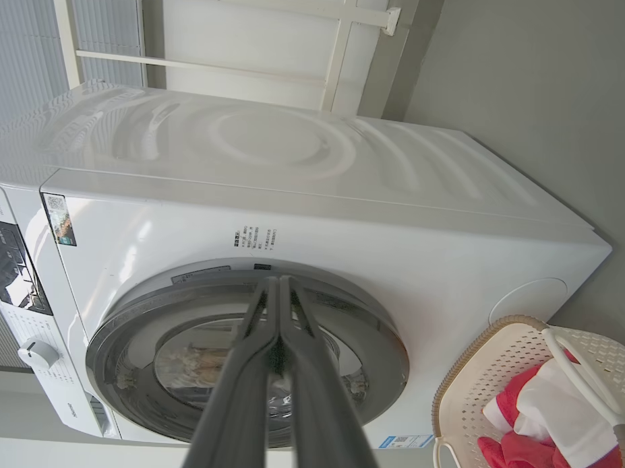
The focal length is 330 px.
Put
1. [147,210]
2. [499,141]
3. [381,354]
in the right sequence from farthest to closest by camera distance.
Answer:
[499,141] → [381,354] → [147,210]

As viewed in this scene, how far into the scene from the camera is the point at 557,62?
594mm

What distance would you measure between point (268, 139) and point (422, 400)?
0.517 metres

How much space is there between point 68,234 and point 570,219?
60.9 cm

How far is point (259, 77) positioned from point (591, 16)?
844mm

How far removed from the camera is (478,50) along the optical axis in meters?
0.809

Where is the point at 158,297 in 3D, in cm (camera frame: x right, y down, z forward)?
(-17.3, 7.2, 35.2)

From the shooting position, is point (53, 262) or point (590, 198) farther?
point (590, 198)

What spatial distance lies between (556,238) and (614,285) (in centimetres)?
13.2

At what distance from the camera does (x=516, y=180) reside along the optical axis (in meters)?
0.537

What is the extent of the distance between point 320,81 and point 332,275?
0.914 meters

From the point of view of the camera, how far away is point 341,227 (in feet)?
1.220

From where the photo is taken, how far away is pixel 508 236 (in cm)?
40.4

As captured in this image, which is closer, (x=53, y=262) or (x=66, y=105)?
(x=53, y=262)

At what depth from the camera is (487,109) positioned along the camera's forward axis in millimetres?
764

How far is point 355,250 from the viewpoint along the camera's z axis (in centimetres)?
39.5

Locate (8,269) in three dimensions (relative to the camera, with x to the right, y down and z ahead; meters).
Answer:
(-0.382, 0.045, 0.363)

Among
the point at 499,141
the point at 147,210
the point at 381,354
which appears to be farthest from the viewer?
the point at 499,141

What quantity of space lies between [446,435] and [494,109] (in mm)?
632

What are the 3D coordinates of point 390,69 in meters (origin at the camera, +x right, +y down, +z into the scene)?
(0.245, -0.526, 1.094)

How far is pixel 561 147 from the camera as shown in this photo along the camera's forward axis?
0.575m

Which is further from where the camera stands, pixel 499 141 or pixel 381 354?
pixel 499 141

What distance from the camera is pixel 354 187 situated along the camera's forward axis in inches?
16.53
